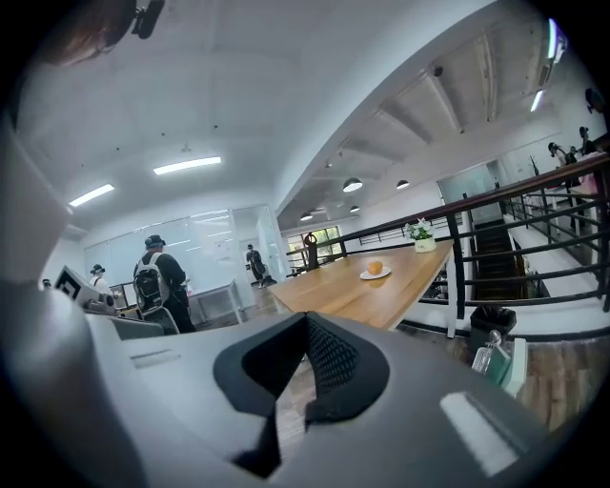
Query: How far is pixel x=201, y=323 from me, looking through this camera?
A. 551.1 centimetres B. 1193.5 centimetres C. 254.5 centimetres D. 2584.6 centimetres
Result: C.
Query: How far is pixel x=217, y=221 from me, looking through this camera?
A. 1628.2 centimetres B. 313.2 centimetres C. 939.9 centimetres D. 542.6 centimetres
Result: B.
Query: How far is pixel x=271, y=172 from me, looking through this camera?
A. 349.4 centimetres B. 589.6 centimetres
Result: A.
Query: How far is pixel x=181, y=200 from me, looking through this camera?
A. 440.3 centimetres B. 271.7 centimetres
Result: B.
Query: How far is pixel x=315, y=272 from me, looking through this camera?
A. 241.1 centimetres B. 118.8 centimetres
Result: B.
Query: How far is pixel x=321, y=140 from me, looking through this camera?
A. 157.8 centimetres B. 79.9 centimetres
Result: A.
